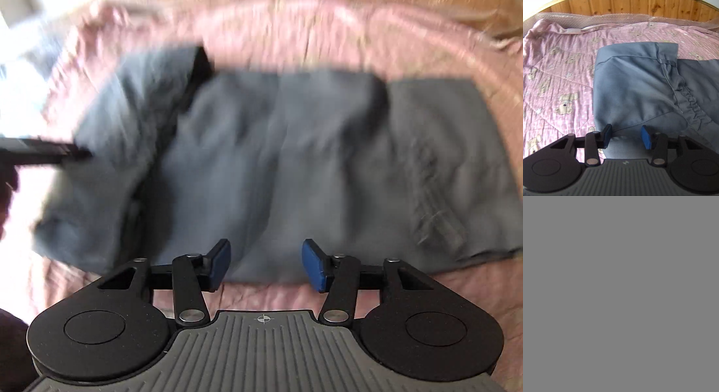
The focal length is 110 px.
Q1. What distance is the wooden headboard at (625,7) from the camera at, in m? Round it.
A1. 0.40 metres

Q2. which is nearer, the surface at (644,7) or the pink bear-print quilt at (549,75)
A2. the pink bear-print quilt at (549,75)

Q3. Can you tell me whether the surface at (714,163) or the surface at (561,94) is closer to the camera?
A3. the surface at (714,163)

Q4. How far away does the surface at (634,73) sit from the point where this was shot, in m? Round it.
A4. 0.18 metres

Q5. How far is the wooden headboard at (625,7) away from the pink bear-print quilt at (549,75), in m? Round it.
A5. 0.43 metres

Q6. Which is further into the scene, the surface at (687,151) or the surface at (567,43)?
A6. the surface at (567,43)

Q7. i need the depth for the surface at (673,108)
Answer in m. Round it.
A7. 0.16 metres

